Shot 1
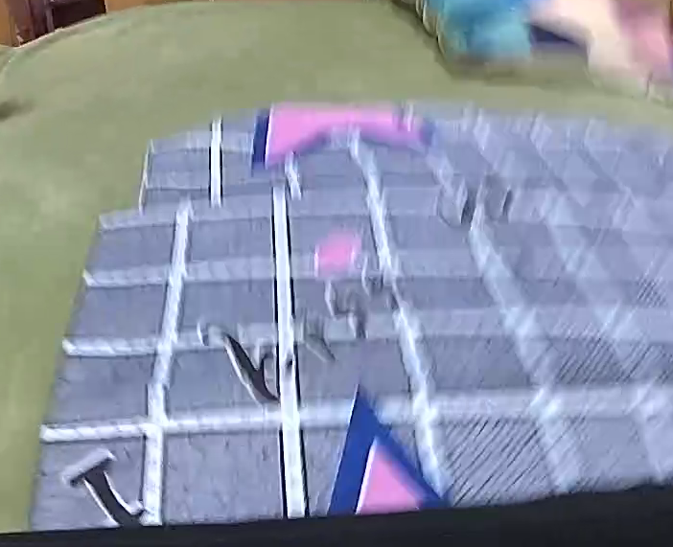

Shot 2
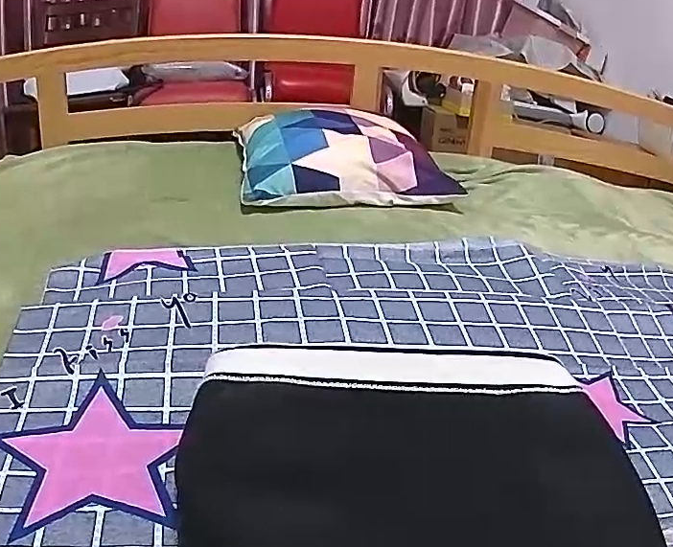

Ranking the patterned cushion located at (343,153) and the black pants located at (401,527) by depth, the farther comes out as the patterned cushion.
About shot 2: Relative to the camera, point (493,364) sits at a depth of 0.465 m.
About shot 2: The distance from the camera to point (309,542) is 0.305 m.
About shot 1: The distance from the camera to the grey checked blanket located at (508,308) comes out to 0.222 m.
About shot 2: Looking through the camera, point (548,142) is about 1.351 m away.
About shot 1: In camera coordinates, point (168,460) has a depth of 0.166 m.
